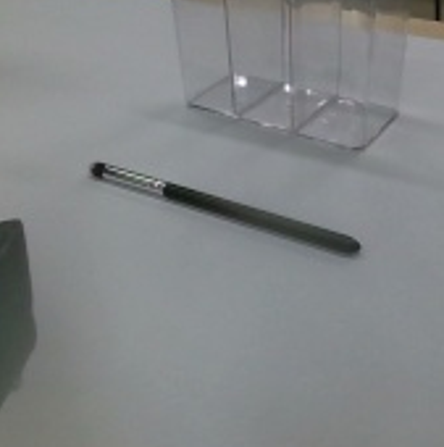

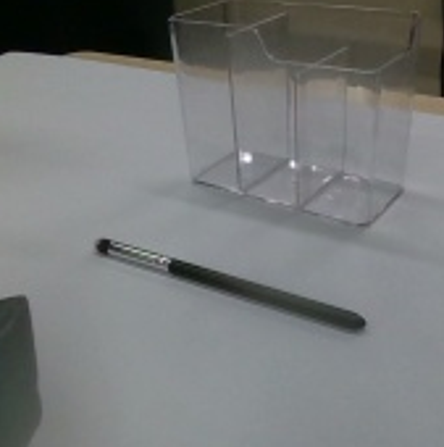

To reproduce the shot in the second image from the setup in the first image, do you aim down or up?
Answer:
Up
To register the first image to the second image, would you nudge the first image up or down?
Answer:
Down
